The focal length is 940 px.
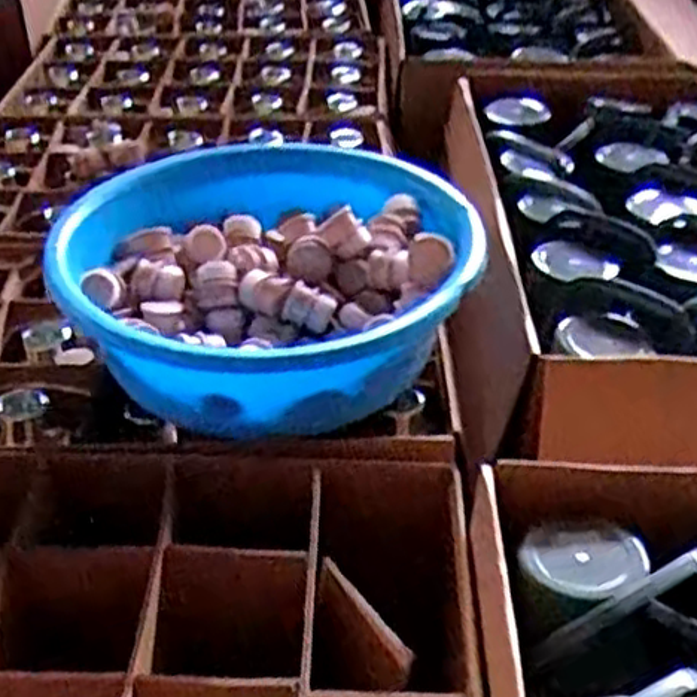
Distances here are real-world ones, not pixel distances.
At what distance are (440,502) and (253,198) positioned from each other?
1.314 feet

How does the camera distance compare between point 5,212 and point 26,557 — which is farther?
point 5,212

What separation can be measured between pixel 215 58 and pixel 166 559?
1.095m

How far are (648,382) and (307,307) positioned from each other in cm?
30.5

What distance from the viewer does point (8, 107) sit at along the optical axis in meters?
1.408

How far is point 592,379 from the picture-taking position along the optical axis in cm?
83.7

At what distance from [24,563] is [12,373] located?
25.0 cm

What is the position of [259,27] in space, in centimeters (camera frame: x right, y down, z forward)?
(-16.5, -58.9, 176.5)

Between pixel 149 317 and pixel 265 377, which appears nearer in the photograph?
pixel 265 377

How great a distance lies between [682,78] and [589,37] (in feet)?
0.847

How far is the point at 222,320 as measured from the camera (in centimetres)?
86.6

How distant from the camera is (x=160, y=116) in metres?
1.406

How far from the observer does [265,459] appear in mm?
813

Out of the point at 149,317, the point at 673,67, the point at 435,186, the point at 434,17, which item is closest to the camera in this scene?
the point at 149,317

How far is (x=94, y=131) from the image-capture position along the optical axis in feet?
4.326

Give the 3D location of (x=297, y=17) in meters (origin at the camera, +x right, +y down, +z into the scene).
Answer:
(-0.099, -0.618, 1.800)

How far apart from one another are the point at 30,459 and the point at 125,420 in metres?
0.089

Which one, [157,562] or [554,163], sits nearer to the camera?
[157,562]

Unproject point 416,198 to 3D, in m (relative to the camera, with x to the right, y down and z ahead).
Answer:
(0.065, -0.146, 0.941)

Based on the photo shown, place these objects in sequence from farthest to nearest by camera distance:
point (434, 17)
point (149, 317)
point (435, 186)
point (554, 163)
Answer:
point (434, 17) > point (554, 163) > point (435, 186) > point (149, 317)

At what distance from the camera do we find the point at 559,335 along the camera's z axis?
89.9 centimetres

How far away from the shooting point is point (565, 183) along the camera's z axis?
1.156m

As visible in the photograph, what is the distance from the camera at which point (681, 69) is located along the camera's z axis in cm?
136.2
